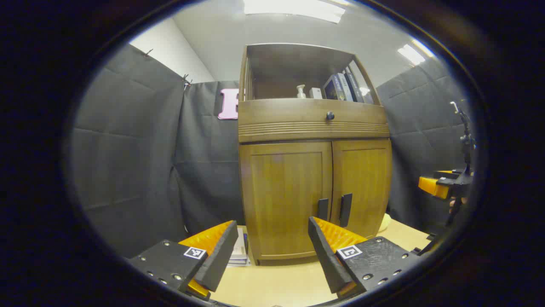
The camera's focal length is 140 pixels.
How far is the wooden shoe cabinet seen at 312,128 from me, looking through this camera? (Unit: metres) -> Somewhere near 0.368 metres.
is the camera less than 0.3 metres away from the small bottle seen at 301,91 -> no
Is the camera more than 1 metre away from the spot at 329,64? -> no
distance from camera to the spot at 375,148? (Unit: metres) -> About 0.377 metres from the camera.
